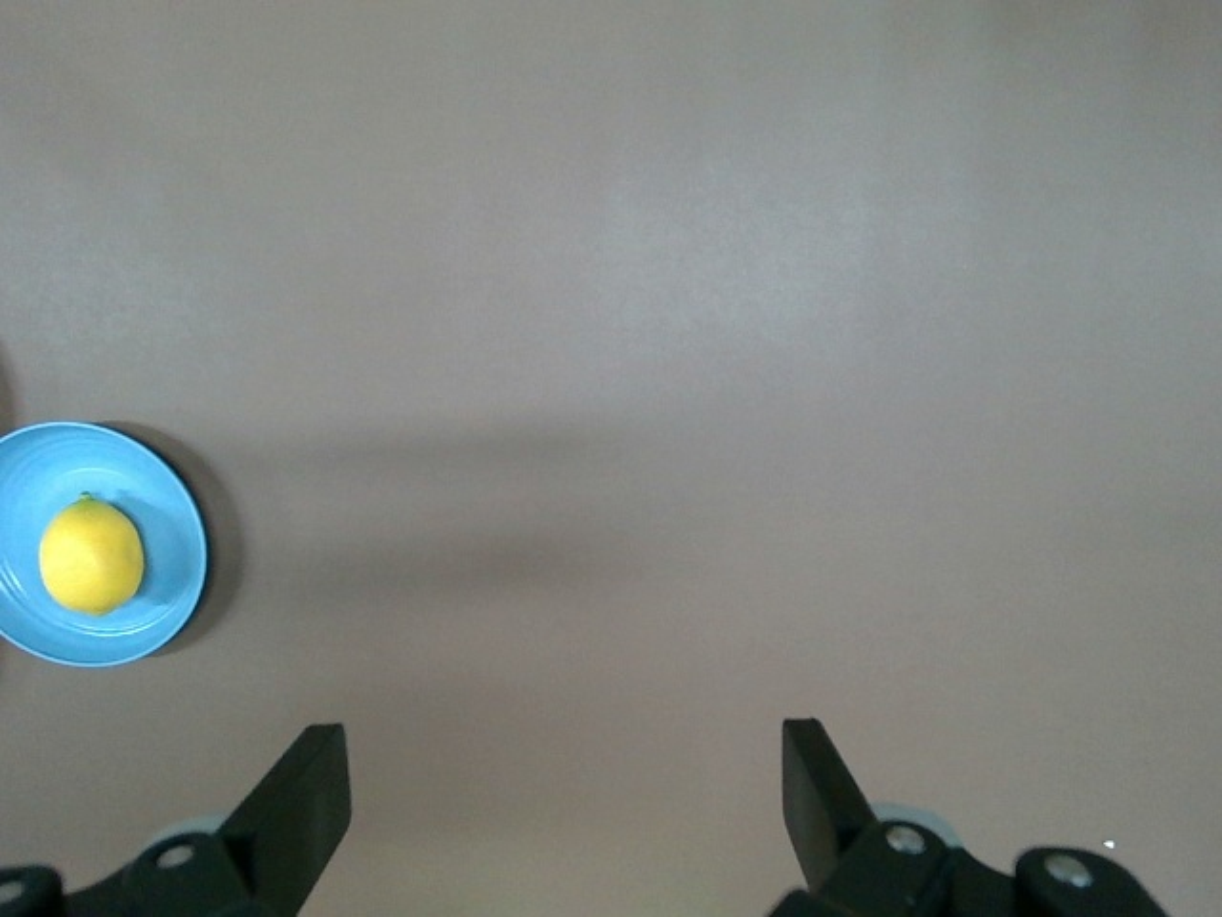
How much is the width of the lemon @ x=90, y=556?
79 millimeters.
